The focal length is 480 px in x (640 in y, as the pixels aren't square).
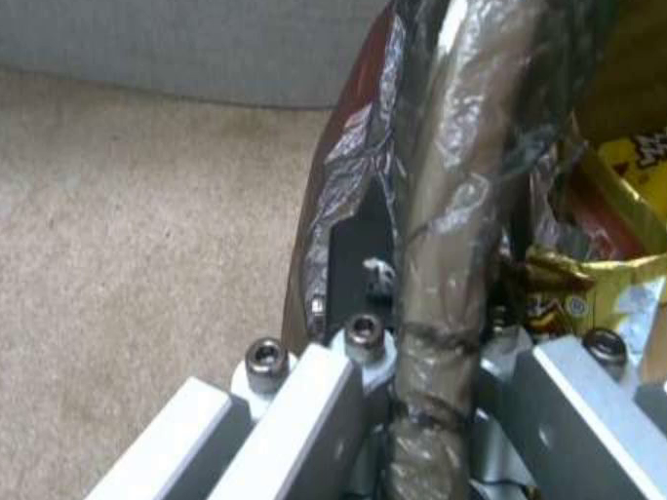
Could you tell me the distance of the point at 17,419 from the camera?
0.389 meters

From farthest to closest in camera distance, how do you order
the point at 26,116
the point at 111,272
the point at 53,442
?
the point at 26,116
the point at 111,272
the point at 53,442

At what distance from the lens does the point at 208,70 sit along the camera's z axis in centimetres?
51.5

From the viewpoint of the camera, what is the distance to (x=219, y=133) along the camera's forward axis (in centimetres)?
53.0

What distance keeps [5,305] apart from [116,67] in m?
0.220

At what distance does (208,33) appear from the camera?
1.575ft

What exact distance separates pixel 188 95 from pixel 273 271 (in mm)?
203

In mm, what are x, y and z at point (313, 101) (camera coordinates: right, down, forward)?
(-23, -128, 541)

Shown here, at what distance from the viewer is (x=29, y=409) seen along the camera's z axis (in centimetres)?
39.4

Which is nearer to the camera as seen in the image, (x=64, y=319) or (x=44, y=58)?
(x=64, y=319)

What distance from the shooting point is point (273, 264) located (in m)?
0.463

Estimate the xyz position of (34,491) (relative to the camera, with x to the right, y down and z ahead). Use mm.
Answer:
(-229, 139, 370)

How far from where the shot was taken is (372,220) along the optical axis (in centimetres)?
12.9

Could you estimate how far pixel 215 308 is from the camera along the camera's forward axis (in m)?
0.442

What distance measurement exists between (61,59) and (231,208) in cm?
24.4

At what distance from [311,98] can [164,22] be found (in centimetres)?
16.6

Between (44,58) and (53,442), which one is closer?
(53,442)
